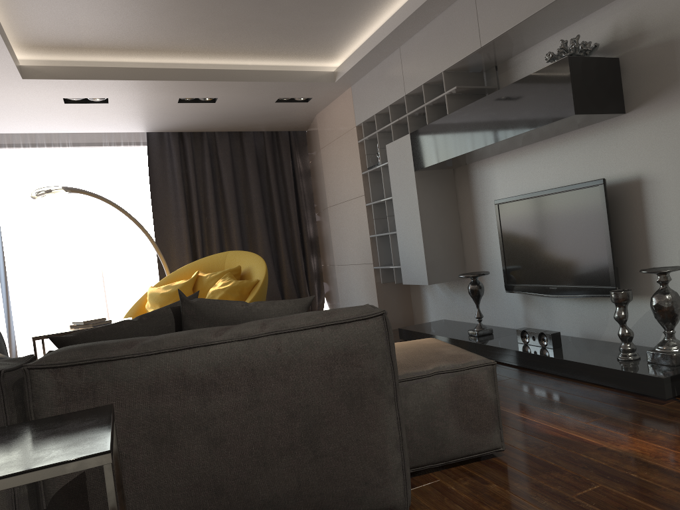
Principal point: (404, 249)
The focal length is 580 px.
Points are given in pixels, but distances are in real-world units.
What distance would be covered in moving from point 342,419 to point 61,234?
20.5ft

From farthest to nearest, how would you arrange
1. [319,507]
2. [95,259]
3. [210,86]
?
1. [95,259]
2. [210,86]
3. [319,507]

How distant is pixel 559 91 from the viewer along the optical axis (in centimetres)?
325

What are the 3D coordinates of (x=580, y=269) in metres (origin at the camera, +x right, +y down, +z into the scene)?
(1.09, 0.12, 3.61)

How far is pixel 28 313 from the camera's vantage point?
256 inches

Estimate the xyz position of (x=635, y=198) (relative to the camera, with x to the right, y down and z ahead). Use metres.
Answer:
(1.32, -0.29, 3.34)

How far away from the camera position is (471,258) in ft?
16.3

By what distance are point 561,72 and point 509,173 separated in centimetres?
122

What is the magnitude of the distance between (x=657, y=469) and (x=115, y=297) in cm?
655

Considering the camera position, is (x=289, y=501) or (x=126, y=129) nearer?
(x=289, y=501)

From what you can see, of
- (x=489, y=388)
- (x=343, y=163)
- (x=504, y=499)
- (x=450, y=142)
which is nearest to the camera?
(x=504, y=499)

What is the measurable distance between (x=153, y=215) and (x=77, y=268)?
106 centimetres

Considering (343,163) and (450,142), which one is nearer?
(450,142)

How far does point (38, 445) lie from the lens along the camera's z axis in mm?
1202

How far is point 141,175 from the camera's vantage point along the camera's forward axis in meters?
7.20

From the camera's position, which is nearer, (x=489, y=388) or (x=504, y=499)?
(x=504, y=499)

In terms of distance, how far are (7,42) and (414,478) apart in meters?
3.99

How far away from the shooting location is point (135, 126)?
6.43 m

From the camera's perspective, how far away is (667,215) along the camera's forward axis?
125 inches

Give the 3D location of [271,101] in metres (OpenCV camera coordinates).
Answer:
(-1.39, -1.54, 6.11)

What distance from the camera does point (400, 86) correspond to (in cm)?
495

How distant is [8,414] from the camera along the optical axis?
62.1 inches

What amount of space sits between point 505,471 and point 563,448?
0.30 m
